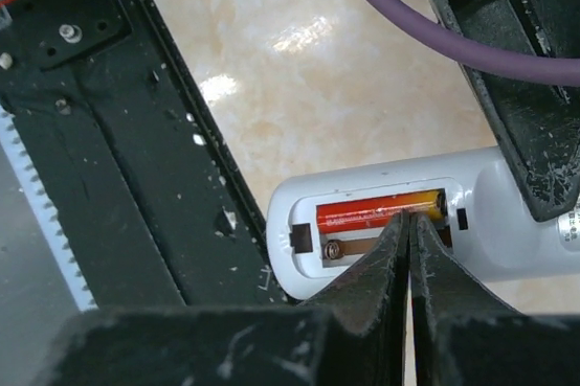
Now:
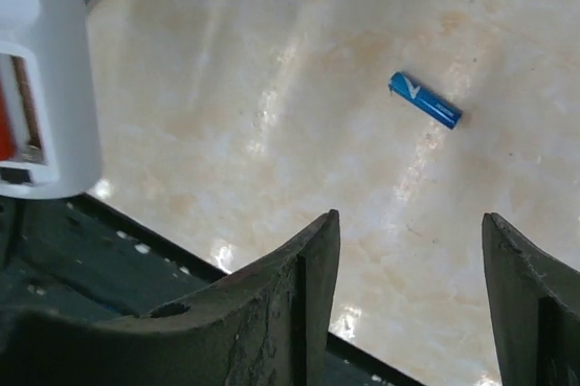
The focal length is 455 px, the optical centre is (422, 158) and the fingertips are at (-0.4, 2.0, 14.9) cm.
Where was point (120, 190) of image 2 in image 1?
[222, 86]
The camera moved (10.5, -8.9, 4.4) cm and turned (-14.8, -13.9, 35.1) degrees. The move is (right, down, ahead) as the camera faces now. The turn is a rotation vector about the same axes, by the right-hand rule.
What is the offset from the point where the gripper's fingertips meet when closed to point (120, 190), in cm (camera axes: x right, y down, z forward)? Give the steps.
Match in image 1: (222, 86)
Lens distortion: small
With the camera's turn undone = (222, 86) rotated by (14.8, 13.9, -35.1) degrees = (294, 71)
Parallax in x = 294 - 120 = 174 px
Pixels from centre = 294 - 422 = -128 px
Depth = (focal length * move right - pixels from centre * move ahead) / parallax = (455 * 10.5 - (-128) * 4.4) / 174 = (4777.5 - (-563.2)) / 174 = 5340.7 / 174 = 30.7 cm
Right of the camera ~ -20.6 cm
Down from the camera ~ 2.2 cm
From the fingertips = (right, down, depth) - fingertips = (-20.6, 2.2, 30.7) - (-0.4, 2.0, 14.9) = (-20.2, 0.2, 15.8) cm
Would the fingertips close on that exact spot? no
